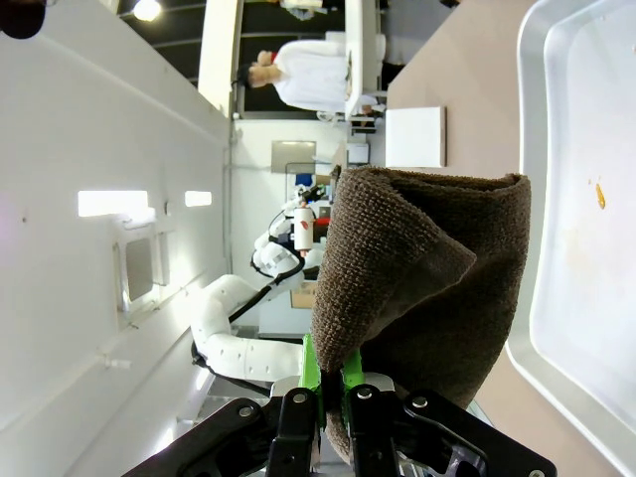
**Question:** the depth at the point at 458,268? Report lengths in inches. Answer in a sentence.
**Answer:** The point at 458,268 has a depth from the camera of 4.6 in.

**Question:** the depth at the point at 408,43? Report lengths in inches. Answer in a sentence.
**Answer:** The point at 408,43 has a depth from the camera of 125.4 in.

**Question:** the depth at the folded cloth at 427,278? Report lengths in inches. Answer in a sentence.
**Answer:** The folded cloth at 427,278 has a depth from the camera of 4.7 in.

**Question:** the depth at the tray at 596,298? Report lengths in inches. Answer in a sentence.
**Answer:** The tray at 596,298 has a depth from the camera of 9.1 in.

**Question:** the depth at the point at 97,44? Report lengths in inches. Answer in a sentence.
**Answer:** The point at 97,44 has a depth from the camera of 76.9 in.

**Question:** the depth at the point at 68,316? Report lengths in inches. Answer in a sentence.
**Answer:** The point at 68,316 has a depth from the camera of 72.7 in.

